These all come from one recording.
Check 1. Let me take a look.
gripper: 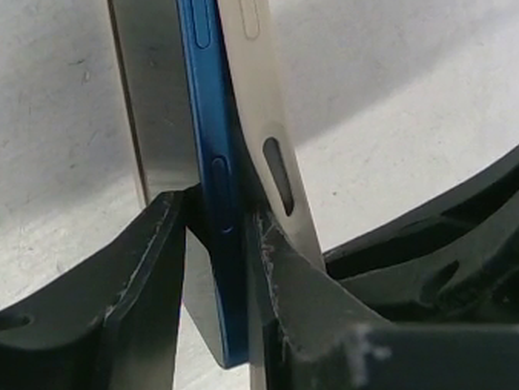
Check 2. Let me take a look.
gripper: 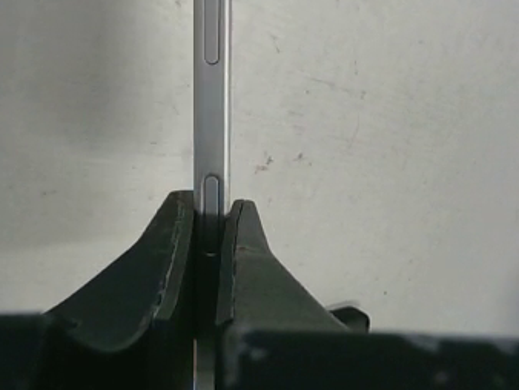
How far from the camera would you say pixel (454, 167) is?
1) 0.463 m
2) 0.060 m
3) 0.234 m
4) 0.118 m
1)
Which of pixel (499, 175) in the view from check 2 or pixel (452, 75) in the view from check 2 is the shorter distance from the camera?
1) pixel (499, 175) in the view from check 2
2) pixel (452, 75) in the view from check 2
2)
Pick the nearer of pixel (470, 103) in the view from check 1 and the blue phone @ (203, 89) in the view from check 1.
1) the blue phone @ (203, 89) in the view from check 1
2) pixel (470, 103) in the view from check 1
1)
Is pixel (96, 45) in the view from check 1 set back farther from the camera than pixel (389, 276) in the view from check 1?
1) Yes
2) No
1)
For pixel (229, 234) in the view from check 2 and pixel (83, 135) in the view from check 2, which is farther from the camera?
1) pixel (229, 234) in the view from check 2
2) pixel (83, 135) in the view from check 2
2)
